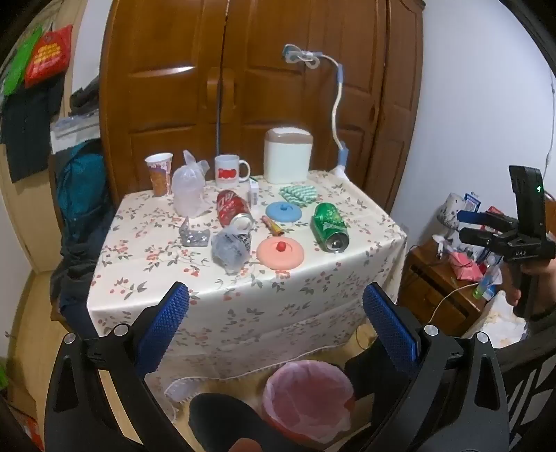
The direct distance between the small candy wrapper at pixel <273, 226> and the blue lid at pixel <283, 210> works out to 9.4 cm.
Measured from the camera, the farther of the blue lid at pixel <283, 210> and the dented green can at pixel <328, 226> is the blue lid.
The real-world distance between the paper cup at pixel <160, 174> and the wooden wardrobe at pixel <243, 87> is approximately 39.5 cm.
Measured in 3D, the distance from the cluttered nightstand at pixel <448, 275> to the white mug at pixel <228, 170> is 105.8 cm.
